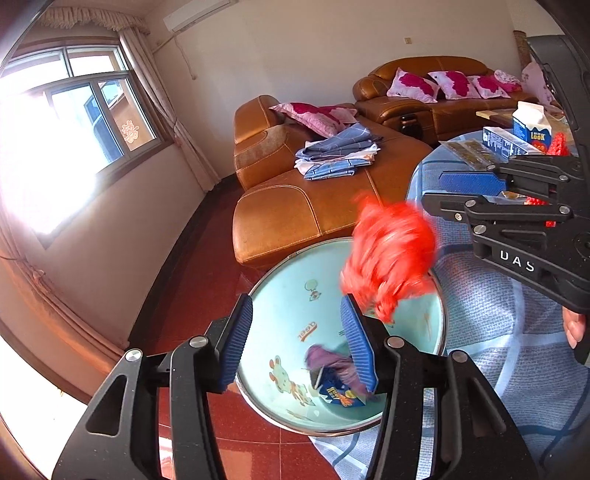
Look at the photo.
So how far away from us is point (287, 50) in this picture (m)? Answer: Its depth is about 1.84 m.
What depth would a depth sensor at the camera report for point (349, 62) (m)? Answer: The depth is 1.92 m.
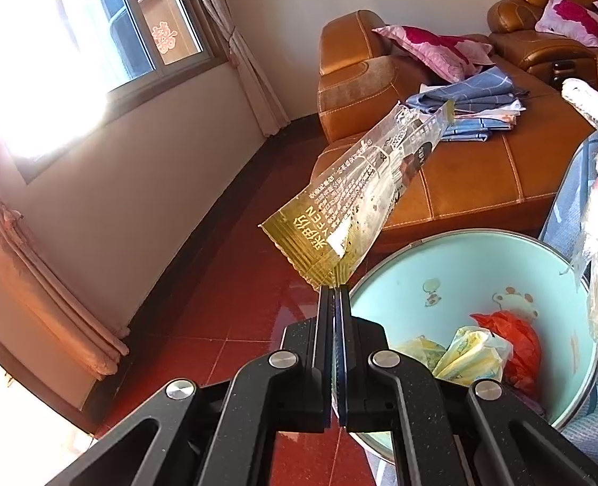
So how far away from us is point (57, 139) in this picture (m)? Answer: Its depth is about 1.05 m.
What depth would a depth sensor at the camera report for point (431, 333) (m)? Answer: The depth is 0.36 m.
